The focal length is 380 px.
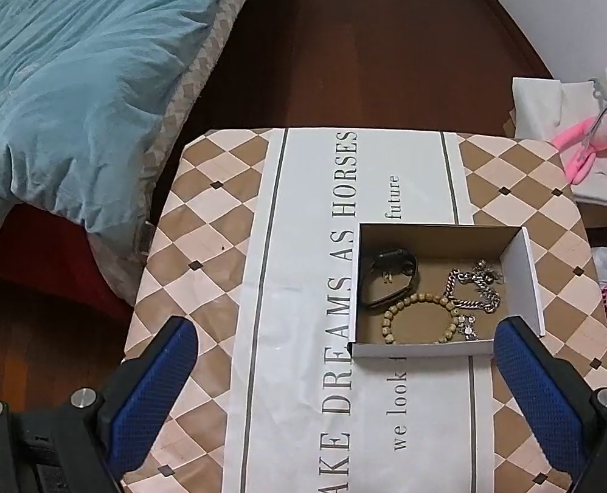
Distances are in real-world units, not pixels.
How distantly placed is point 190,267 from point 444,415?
325mm

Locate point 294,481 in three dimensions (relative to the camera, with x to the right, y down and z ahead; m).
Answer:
(-0.014, 0.229, 0.312)

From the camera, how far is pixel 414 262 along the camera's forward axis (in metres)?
0.39

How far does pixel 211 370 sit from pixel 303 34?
145.9cm

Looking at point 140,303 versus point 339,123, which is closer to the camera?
point 140,303

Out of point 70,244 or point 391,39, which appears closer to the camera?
point 70,244

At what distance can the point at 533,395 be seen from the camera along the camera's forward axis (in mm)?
80

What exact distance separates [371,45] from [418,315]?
4.284ft

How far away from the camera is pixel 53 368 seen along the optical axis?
835 mm

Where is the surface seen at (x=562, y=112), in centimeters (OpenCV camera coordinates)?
(72.2, -36.6, 81.0)

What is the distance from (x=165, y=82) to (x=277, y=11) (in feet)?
4.31

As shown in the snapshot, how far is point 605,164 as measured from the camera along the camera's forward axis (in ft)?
2.34

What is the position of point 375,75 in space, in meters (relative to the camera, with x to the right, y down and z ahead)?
(0.254, -0.618, 1.235)

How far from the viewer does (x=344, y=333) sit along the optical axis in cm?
37.9

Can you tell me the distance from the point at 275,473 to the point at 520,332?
0.31 meters

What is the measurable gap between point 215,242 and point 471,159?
0.35 metres

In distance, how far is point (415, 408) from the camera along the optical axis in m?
0.33

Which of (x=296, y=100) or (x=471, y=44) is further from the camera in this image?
(x=471, y=44)

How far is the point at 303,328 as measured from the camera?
0.39 m

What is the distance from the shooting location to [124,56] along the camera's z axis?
46.0 cm

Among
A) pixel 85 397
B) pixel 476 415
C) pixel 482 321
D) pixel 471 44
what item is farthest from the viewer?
pixel 471 44

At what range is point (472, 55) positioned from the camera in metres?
1.27

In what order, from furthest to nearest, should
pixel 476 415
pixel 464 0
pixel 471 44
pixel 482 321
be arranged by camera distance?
pixel 464 0 → pixel 471 44 → pixel 482 321 → pixel 476 415
